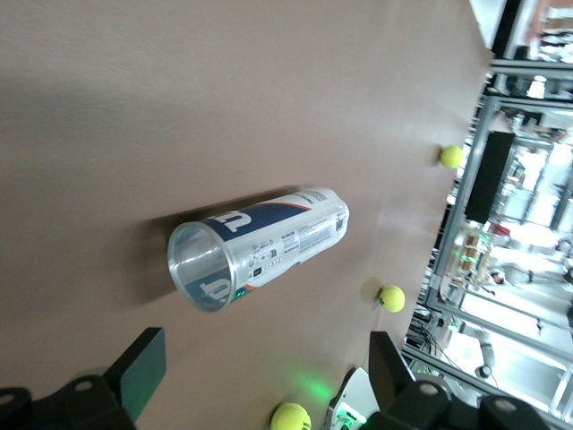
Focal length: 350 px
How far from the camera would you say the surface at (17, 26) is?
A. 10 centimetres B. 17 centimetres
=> B
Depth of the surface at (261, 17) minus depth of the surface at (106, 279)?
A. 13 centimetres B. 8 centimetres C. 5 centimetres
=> C
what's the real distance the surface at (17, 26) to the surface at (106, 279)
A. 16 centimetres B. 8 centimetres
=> A
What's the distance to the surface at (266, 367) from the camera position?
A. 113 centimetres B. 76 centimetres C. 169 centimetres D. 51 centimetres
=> D
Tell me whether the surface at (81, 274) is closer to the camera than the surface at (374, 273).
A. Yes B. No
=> A
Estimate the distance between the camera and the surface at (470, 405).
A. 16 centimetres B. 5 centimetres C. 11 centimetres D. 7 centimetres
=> C
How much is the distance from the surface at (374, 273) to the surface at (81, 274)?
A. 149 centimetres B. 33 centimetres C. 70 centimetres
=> C
